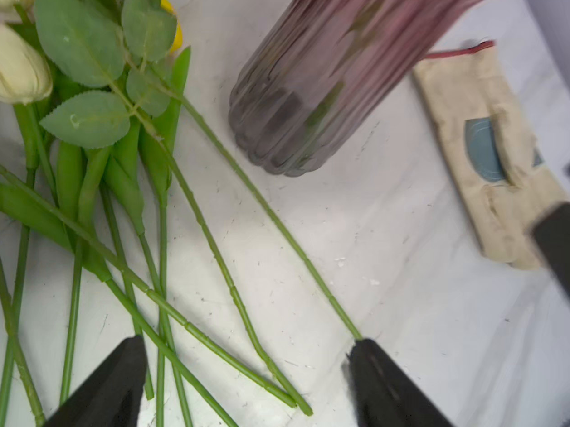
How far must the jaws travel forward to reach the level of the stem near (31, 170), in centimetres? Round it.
Still 13cm.

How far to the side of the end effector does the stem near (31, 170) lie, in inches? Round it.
It's 6in left.

